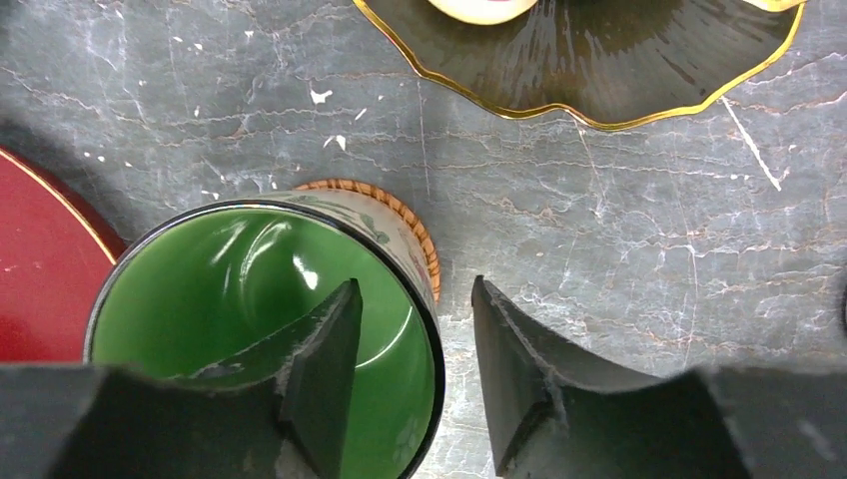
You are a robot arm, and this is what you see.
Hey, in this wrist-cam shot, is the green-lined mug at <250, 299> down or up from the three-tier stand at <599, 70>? Down.
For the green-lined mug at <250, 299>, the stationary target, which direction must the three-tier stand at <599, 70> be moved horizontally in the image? Left.
